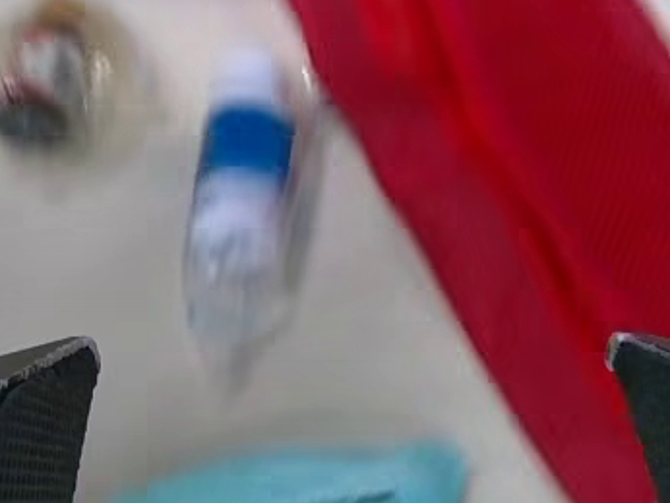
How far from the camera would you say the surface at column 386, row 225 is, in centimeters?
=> Approx. 27.0 centimeters
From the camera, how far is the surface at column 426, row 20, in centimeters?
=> Approx. 32.7 centimeters
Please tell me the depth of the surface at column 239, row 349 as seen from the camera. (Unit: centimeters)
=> Approx. 22.8 centimeters
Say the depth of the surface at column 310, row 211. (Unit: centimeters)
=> Approx. 26.5 centimeters
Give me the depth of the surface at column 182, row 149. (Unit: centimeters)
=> Approx. 26.7 centimeters
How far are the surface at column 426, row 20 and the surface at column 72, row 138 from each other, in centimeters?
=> Approx. 15.6 centimeters
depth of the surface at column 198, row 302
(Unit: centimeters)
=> Approx. 23.4 centimeters
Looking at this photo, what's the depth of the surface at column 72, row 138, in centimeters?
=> Approx. 25.6 centimeters
